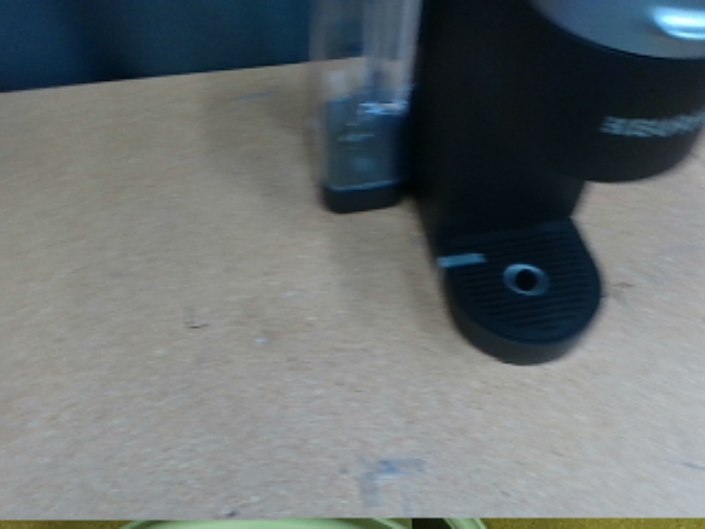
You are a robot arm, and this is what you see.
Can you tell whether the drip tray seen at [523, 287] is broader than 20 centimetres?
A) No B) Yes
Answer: A
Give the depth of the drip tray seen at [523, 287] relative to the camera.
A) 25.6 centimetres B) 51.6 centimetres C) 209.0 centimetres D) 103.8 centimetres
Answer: B
